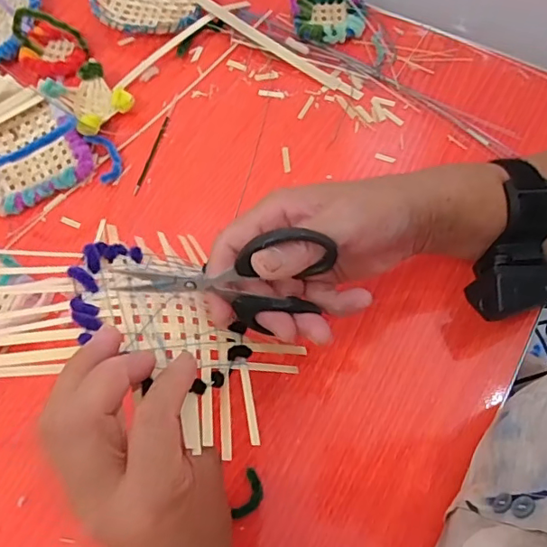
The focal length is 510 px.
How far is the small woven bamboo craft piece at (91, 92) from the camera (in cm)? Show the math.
Edges: (42, 80), (97, 134)
True size ≈ 6.6 cm
Apparent size = sqrt((97 - 42)^2 + (134 - 80)^2) = 77 px
Distance = focal length * true size / apparent size = 510 * 6.6 / 77 = 43.7 cm
